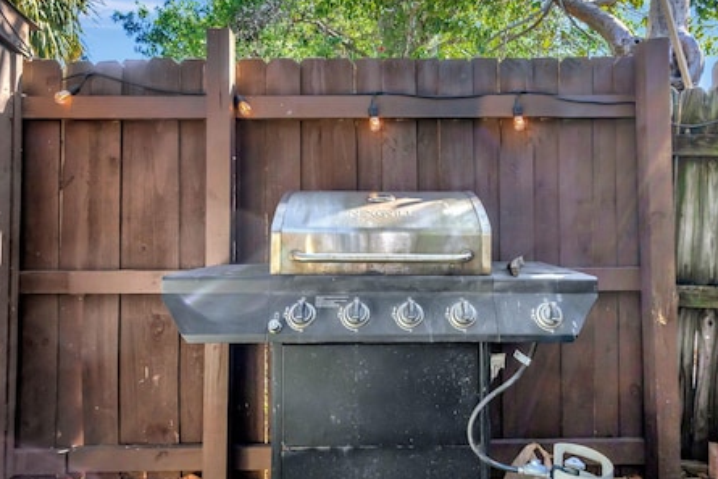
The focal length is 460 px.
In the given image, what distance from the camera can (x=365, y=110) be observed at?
2.16m

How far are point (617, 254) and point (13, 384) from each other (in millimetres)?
2907

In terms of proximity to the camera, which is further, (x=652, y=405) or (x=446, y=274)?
(x=652, y=405)

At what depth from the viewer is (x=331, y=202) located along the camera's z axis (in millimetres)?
1734

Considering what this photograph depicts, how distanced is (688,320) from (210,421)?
2305mm

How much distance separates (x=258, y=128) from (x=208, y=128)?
0.76 feet

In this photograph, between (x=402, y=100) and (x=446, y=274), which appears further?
(x=402, y=100)

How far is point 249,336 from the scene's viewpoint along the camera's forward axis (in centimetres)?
140

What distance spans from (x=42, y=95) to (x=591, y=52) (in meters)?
6.79

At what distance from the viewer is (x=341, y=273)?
4.83 feet

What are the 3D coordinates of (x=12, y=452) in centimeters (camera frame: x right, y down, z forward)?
(-159, 98, 223)

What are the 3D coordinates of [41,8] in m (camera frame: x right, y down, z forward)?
(-3.37, -2.46, 5.07)

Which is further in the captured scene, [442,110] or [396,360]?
[442,110]

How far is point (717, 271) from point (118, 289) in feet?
9.34

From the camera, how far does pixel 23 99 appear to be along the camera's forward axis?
2.25m

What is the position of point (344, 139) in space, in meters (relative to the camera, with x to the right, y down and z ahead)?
(-0.06, -0.48, 2.23)

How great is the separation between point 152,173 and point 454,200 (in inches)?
57.3

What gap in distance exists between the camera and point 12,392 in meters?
2.22

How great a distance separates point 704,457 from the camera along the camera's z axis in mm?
2177

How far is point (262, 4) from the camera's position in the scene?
7766 mm

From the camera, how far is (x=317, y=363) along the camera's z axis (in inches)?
58.8
